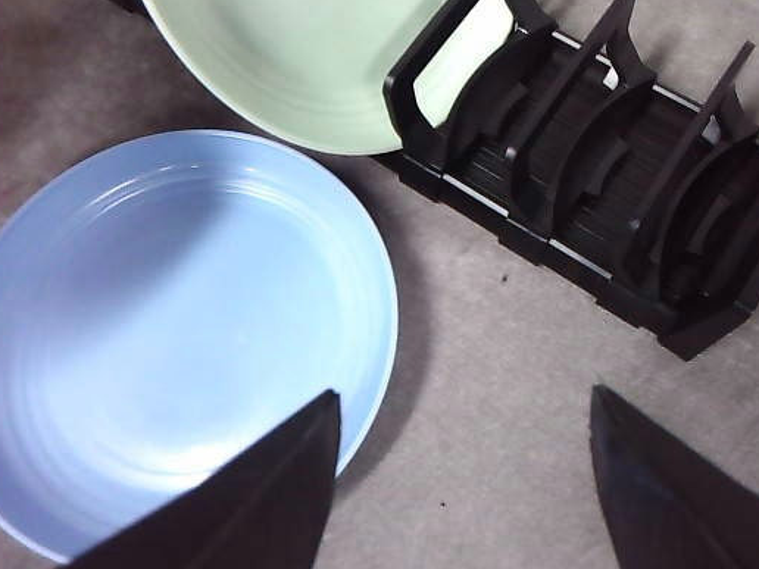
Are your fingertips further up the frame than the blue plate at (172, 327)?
no

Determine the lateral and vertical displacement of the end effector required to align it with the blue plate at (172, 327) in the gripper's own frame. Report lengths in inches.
5 inches left and 3 inches down

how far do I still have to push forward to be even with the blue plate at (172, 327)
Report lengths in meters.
0.18 meters

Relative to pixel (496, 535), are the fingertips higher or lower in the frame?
higher

